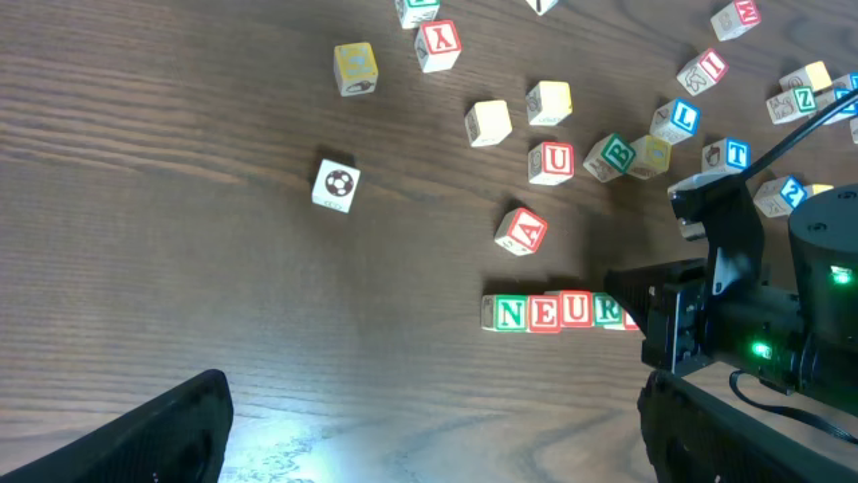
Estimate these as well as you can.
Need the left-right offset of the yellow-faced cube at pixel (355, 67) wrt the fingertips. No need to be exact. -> left: 6 centimetres
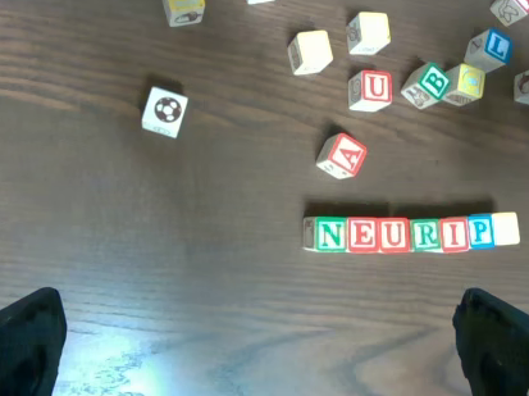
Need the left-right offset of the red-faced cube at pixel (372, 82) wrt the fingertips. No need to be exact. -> right: 11 centimetres
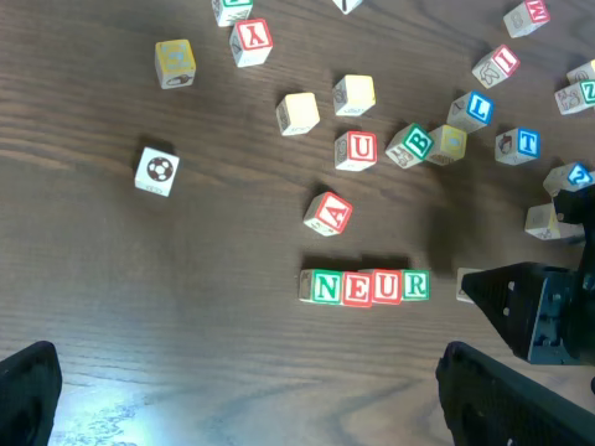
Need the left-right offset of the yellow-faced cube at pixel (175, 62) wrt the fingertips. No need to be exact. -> left: 6 centimetres
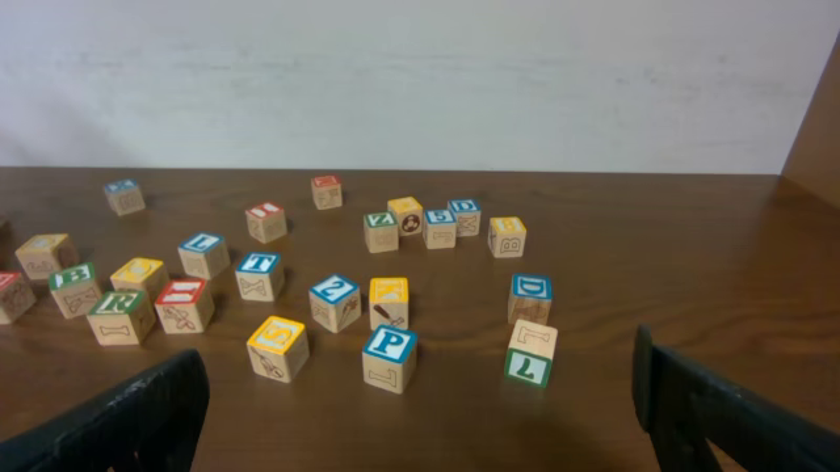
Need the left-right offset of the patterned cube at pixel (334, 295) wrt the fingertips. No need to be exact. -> left: 7 centimetres
